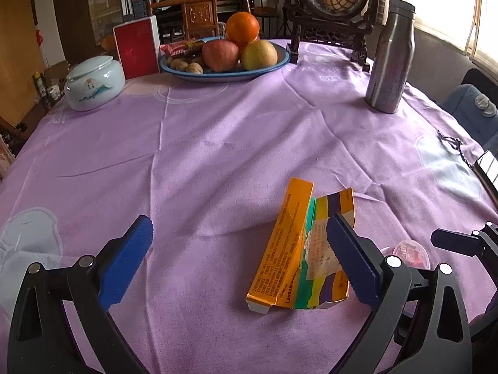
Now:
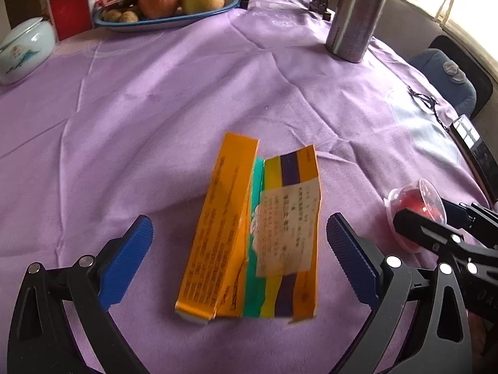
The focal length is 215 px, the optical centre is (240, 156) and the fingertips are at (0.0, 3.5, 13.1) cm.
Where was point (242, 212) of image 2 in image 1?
[301, 232]
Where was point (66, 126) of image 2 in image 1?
[153, 160]
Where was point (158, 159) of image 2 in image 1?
[237, 194]
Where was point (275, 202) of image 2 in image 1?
[322, 228]
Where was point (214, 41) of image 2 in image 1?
[273, 98]
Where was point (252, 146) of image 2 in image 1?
[309, 187]
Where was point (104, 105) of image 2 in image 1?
[187, 148]
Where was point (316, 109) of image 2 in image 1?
[356, 158]
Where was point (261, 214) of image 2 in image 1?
[312, 237]
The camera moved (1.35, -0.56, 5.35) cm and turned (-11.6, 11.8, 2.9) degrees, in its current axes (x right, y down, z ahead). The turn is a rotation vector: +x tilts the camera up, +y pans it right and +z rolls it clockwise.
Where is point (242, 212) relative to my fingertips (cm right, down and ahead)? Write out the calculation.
Match in image 1: (301, 232)
Lens distortion: too large to triangulate
Depth ≈ 10.4 cm
Right of the camera = (x − centre x) × depth ÷ focal length = (242 − 240) × 10.4 ÷ 215 = 0.1 cm
Down from the camera = (y − centre y) × depth ÷ focal length = (212 − 156) × 10.4 ÷ 215 = 2.7 cm
From the fingertips = (right, down, depth) − fingertips = (0.1, 2.7, 10.4) − (0.0, 3.5, 13.1) = (0.1, -0.8, -2.7) cm
Would closing now pinch that exact spot? maybe
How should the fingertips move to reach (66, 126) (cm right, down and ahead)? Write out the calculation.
Match in image 1: (153, 160)
Lens distortion: too large to triangulate
Depth ≈ 15.0 cm
Right of the camera ≈ -16.2 cm
Down from the camera ≈ -2.8 cm
From the fingertips = (right, down, depth) − fingertips = (-16.2, -2.8, 15.0) − (0.0, 3.5, 13.1) = (-16.2, -6.3, 1.9) cm
Would closing now pinch that exact spot? no
